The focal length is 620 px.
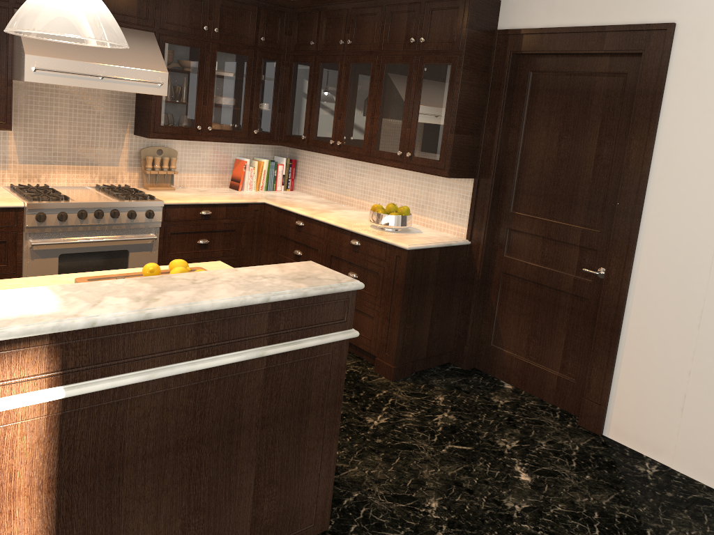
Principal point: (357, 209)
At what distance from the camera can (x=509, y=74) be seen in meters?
4.02

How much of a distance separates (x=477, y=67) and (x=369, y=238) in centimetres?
134

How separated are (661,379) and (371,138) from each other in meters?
2.46

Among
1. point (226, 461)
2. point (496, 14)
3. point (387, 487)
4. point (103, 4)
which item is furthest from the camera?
point (496, 14)

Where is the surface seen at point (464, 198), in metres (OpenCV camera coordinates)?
(0.75, -0.08, 4.31)

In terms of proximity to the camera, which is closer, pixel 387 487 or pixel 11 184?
pixel 387 487

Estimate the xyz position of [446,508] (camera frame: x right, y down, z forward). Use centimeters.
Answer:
(40, 134, 275)

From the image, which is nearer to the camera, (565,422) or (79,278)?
(79,278)

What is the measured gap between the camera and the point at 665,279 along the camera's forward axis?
3.30 metres

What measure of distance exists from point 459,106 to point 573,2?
90 cm

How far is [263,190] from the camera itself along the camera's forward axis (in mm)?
5601

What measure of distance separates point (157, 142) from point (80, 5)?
11.7 feet

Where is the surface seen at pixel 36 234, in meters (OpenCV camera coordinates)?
(-2.09, 0.16, 4.01)

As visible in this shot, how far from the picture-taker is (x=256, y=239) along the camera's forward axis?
203 inches

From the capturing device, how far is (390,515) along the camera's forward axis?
8.72 ft

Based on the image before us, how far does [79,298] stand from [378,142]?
3.03m

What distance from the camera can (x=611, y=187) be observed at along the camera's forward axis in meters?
3.59

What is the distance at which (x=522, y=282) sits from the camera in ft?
13.4

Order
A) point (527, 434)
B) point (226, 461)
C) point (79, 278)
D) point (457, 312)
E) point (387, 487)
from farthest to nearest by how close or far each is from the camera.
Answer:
point (457, 312) > point (527, 434) > point (387, 487) > point (79, 278) > point (226, 461)

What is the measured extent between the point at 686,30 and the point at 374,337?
2.59m

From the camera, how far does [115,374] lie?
67.0 inches

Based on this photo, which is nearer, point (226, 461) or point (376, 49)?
point (226, 461)

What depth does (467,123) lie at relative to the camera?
4.06m
